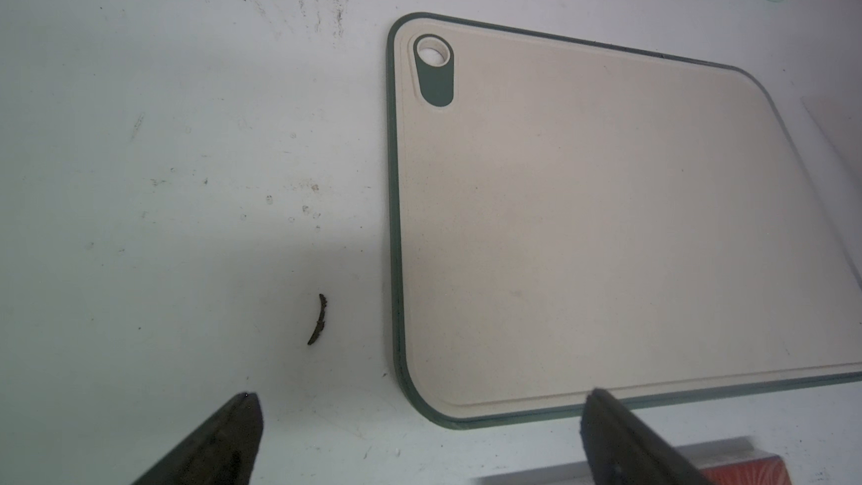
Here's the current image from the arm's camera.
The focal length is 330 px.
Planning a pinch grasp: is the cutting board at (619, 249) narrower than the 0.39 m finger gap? yes
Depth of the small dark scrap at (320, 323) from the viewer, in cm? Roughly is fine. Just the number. 18
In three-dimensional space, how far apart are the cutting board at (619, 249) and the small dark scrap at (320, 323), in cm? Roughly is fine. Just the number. 21
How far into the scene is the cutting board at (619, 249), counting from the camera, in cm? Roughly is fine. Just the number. 24
